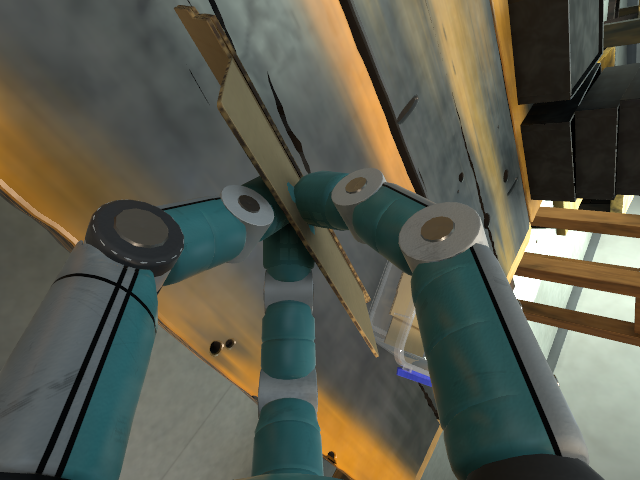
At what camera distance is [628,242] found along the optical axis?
15.796 ft

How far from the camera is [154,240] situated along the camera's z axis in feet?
0.25

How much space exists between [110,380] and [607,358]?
5.14m

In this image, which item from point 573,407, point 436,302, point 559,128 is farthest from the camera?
point 573,407

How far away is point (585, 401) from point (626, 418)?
12.96 inches

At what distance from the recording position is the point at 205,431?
4.135 ft

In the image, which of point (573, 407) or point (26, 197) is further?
point (573, 407)

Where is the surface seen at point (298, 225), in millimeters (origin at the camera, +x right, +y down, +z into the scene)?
(-7, -4, 119)

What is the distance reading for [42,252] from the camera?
0.89m

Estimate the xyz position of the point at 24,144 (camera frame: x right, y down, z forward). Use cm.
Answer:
(-18.5, -6.0, 24.4)

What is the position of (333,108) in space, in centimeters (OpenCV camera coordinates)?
(1.5, -14.5, 42.9)

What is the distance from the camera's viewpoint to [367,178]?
111 millimetres

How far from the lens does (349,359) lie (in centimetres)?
51.0

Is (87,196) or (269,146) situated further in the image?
(87,196)

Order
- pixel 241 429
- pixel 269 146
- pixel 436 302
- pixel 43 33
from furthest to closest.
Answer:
pixel 241 429, pixel 43 33, pixel 269 146, pixel 436 302

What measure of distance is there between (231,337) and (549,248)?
13.538ft

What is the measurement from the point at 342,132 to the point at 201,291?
235 millimetres

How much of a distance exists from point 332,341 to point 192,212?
41.4 centimetres

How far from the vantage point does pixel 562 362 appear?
4208 mm

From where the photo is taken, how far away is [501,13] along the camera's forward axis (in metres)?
0.69

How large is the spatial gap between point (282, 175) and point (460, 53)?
1.971 feet

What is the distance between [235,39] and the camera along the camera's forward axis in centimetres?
33.5

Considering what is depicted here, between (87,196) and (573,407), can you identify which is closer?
(87,196)
